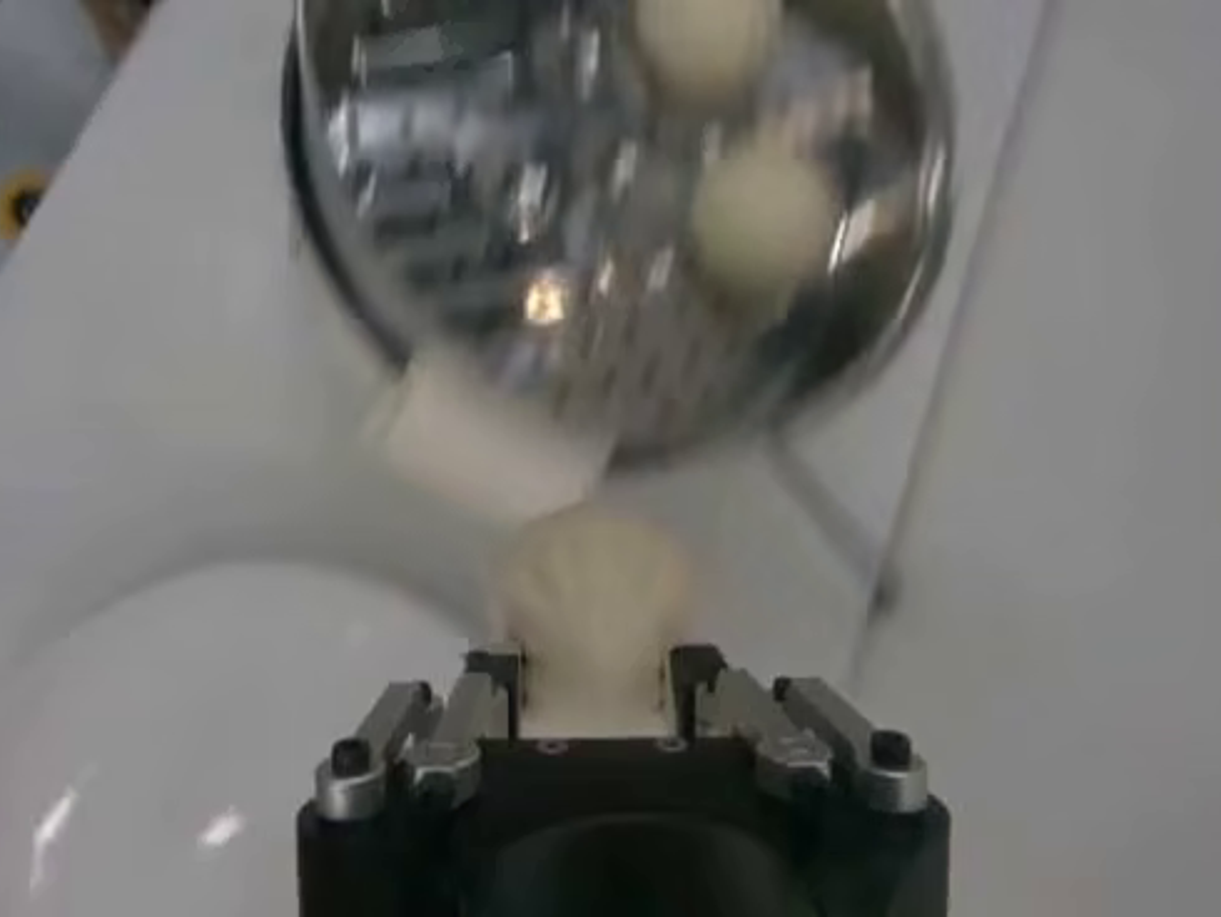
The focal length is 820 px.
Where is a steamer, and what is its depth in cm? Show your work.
Location: (477, 203)
Endpoints: (310, 235), (945, 235)
Span in pixels = 945 - 310 = 635 px
Actual span ≈ 28.2 cm
Depth = focal length × actual span / span in pixels = 820 × 28.2 / 635 = 36.4 cm
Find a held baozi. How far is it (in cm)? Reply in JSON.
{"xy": [591, 596], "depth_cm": 24.0}
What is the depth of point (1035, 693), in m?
0.636
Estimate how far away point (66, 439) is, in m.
0.434
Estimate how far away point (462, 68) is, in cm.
37.3
